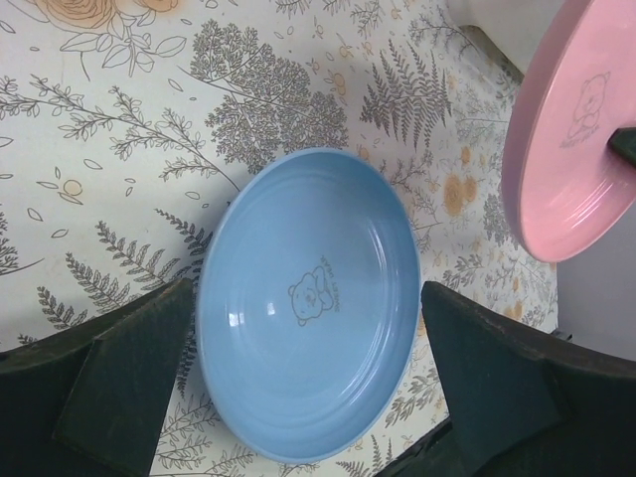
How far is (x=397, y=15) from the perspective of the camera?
0.349 meters

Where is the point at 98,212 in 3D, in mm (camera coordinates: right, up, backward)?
(-100, 14, -183)

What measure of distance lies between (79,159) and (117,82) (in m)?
0.043

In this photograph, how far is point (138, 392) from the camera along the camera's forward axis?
0.105 metres

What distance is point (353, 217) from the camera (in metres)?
0.296

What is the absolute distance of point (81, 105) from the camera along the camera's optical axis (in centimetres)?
17.7

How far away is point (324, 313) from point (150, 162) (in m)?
0.152

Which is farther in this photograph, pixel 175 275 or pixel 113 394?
pixel 175 275

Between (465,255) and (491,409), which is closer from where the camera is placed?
(491,409)

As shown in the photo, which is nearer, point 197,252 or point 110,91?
point 110,91

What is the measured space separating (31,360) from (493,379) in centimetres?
9.7

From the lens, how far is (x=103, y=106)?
0.603ft

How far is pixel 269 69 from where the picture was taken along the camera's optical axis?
0.251 m

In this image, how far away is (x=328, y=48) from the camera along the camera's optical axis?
0.288m

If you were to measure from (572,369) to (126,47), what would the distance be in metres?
0.219

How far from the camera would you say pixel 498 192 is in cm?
50.2

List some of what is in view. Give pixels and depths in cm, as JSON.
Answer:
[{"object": "light blue plate", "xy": [309, 309], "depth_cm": 26.9}]

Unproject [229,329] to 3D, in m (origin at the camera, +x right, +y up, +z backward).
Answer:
(-0.047, -0.050, -0.225)
